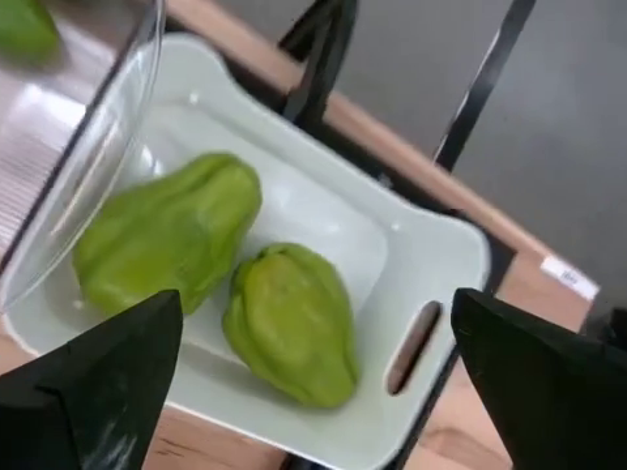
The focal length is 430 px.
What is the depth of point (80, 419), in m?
0.06
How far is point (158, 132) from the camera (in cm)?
23.9
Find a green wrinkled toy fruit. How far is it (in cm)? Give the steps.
Location: (289, 324)
Edges: (279, 244), (296, 399)
Size in the image = √((296 - 279)² + (399 - 244)²) = 156 px
Physical size ≈ 8.4 cm
Distance from the camera = focal length × physical size / size in the image = 430 × 8.4 / 156 = 23.2 cm
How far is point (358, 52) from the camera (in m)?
1.11
